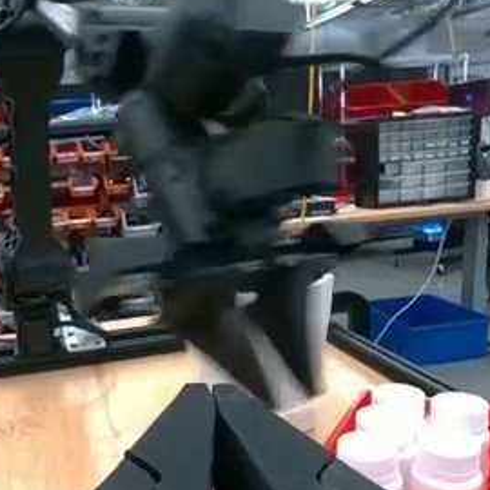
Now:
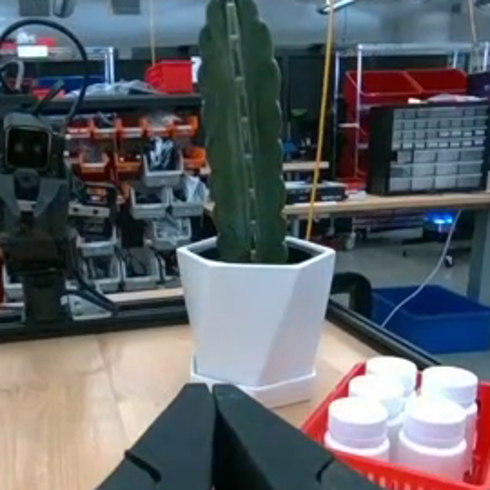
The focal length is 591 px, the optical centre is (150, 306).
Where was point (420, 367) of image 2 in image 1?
[428, 393]
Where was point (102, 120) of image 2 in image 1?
[90, 144]
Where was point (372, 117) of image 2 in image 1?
[358, 130]
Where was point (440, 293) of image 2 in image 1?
[434, 302]
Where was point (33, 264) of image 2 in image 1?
[23, 297]
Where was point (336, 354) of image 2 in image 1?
[341, 380]
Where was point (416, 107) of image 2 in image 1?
[401, 120]
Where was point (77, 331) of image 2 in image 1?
[71, 363]
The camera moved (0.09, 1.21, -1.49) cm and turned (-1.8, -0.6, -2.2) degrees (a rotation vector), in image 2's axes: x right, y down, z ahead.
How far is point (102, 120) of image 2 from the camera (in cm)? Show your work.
Same point in image 1: (90, 144)
Lens distortion: small
Corrected for the turn = (90, 144) rotated by (1.8, 0.6, 2.2) degrees = (102, 122)
Disparity in y = 122 − 120 = 2 px, too small to triangulate
Depth by eye ≈ 242.6 cm
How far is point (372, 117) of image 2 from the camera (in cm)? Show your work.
Same point in image 1: (358, 130)
Lens distortion: small
Corrected for the turn = (358, 130) rotated by (1.8, 0.6, 2.2) degrees = (374, 117)
Disparity in x = 374 − 372 = 2 px, too small to triangulate
Depth by eye ≈ 259.6 cm
